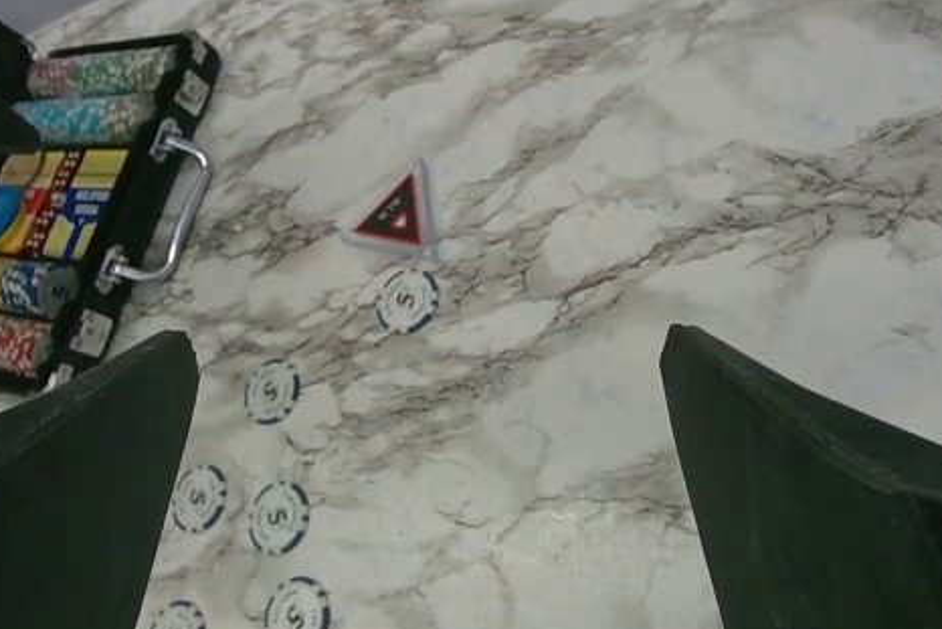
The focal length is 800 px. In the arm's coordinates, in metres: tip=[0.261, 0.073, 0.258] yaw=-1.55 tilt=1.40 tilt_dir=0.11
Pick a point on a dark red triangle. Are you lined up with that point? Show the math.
Dark red triangle: at (395, 219)
Going straight down, the gripper lands at: (702, 533)
Error right in the picture ≈ -0.153 m
Error up in the picture ≈ 0.192 m
Picture right, in the arm's axes = (cos(yaw), sin(yaw)) = (cos(-1.55), sin(-1.55)) = (0.021, -1.000)
Picture up, in the arm's axes = (-sin(yaw), cos(yaw)) = (1.000, 0.021)
Move = error right × picture right + error up × picture up = -0.153 × (0.021, -1.000) + 0.192 × (1.000, 0.021) = (0.189, 0.157) m
Goal = tip + move = (0.261, 0.073) + (0.189, 0.157) = (0.450, 0.230) m
Distance to move = √(0.189² + 0.157²) = 0.246 m
Lined up (within 0.02 m)? 0.246 ≥ 0.02, so no
